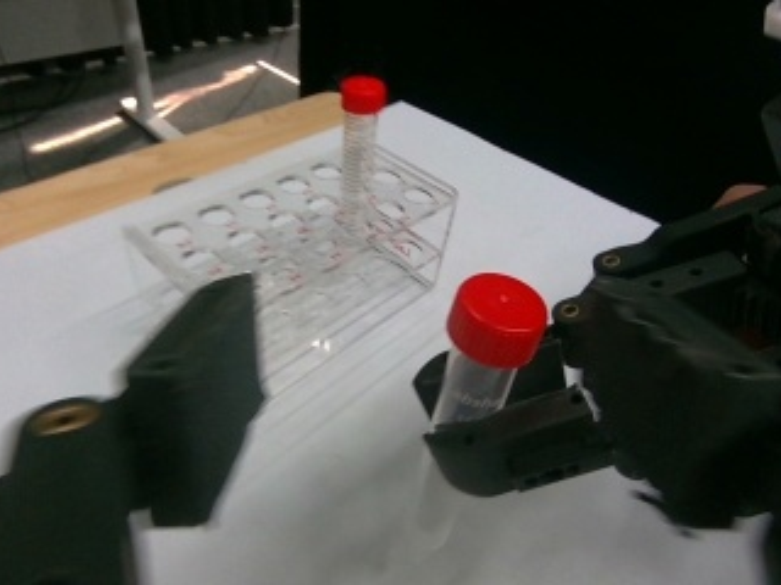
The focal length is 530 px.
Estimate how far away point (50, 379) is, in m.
0.263
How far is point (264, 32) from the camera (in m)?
2.381
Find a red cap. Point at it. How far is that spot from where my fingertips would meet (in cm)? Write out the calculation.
Where the fingertips would meet: at (418, 329), depth ≈ 11.4 cm
Red cap: at (501, 315), depth ≈ 11.3 cm
Forward = object depth − fingertip depth = 11.3 − 11.4 = -0.1 cm
Right of the fingertips ≈ 1.8 cm
Down from the fingertips ≈ -0.3 cm
Distance = √(forward² + right² + down²) = √((-0.1)² + 1.8² + (-0.3)²) = 1.8 cm
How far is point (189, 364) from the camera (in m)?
0.073
